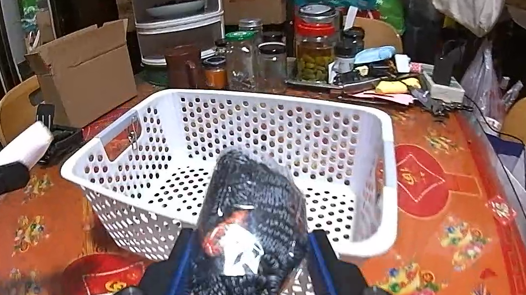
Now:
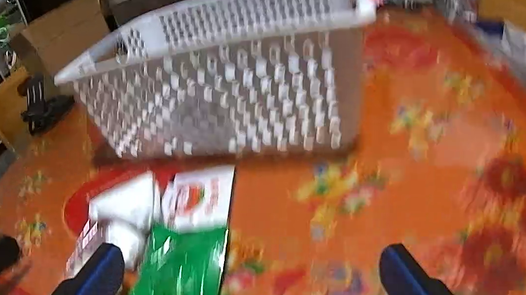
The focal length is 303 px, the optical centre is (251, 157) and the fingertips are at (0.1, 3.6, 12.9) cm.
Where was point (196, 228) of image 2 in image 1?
out of view
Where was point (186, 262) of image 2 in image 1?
out of view
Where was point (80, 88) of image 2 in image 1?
[86, 192]
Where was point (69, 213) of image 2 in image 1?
[64, 287]
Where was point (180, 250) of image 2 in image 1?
out of view
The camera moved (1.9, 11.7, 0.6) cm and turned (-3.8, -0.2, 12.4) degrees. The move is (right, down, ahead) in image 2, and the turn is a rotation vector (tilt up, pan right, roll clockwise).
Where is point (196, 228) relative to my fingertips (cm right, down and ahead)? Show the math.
In image 1: out of view, so can't triangulate
Depth ≈ 22.1 cm
Right of the camera ≈ -4.2 cm
Down from the camera ≈ 5.4 cm
From the fingertips = (right, down, depth) - fingertips = (-4.2, 5.4, 22.1) - (0.1, 3.6, 12.9) = (-4.3, 1.8, 9.2) cm
Would closing now pinch that exact spot? no
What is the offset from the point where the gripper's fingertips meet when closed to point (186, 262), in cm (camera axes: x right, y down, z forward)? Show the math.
In image 1: out of view, so can't triangulate
Depth ≈ 19.3 cm
Right of the camera ≈ -4.4 cm
Down from the camera ≈ 7.1 cm
From the fingertips = (right, down, depth) - fingertips = (-4.4, 7.1, 19.3) - (0.1, 3.6, 12.9) = (-4.5, 3.5, 6.4) cm
Would closing now pinch that exact spot? no
